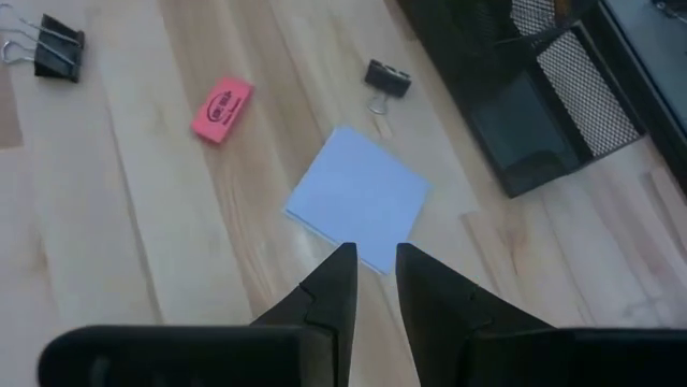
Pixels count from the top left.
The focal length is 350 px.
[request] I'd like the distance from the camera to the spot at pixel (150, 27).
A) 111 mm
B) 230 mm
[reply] B
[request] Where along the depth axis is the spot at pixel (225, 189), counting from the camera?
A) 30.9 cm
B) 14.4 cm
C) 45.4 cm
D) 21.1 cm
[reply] D
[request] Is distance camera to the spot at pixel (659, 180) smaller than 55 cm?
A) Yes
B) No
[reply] A
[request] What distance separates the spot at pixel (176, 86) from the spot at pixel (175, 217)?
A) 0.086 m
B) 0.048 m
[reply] A
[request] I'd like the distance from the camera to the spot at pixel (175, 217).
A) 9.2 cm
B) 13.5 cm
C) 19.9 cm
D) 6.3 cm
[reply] C
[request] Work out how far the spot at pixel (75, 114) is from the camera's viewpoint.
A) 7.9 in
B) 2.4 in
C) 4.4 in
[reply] A
